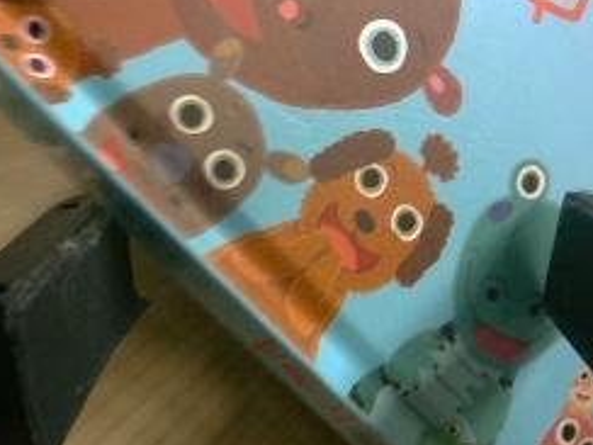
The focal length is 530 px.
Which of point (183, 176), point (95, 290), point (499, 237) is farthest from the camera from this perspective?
point (499, 237)

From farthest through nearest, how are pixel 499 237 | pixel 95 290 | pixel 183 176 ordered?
pixel 499 237, pixel 183 176, pixel 95 290

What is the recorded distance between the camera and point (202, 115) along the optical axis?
0.325ft

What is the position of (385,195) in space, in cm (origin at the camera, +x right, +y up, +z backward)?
(1.9, 0.6, -11.1)

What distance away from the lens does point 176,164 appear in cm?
9.8

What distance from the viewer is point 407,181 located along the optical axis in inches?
4.43

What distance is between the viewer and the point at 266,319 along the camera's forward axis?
0.332ft

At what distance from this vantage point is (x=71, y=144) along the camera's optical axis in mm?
89

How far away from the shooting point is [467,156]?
116 millimetres

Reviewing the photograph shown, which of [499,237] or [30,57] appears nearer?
[30,57]

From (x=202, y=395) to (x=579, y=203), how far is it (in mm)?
98

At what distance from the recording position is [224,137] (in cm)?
10.1

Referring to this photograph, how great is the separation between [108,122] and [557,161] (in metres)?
0.098

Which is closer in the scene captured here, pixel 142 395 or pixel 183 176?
pixel 183 176

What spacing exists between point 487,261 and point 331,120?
4.8 cm

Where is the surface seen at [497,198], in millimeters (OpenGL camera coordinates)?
(45, 6, -119)

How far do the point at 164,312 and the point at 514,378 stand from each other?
0.296 ft

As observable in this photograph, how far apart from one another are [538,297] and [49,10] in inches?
4.66

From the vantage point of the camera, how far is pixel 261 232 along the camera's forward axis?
0.343 ft

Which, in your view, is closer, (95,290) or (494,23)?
(95,290)

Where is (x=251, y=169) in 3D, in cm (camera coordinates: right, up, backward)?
(-0.9, 1.1, -10.3)

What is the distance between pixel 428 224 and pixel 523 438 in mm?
57

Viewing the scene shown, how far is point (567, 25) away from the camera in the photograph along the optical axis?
0.120m
